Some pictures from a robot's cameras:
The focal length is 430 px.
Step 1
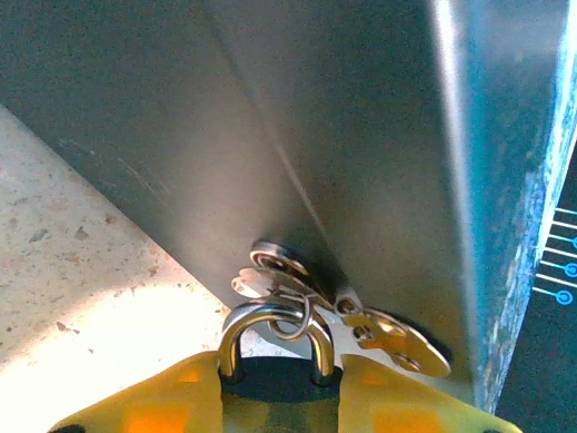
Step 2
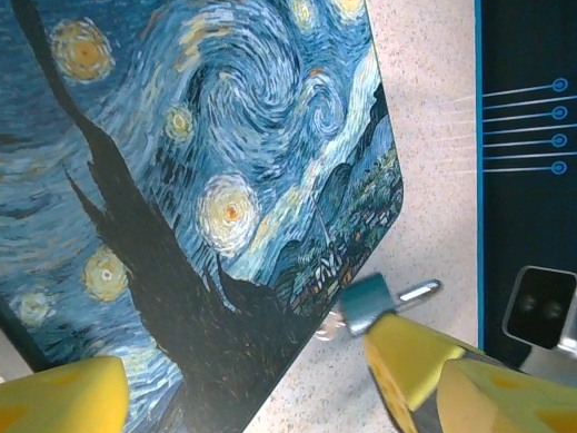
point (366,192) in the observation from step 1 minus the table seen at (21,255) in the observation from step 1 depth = -0.03 metres.
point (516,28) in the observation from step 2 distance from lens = 0.61 metres.
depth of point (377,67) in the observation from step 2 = 0.19 metres.
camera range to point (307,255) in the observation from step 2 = 0.15 metres.
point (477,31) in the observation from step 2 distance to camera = 0.60 metres.
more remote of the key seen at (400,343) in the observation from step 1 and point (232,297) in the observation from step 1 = Point (232,297) in the observation from step 1.
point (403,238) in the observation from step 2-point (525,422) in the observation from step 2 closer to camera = Point (525,422) in the observation from step 2.
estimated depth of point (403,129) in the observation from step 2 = 0.40 metres.
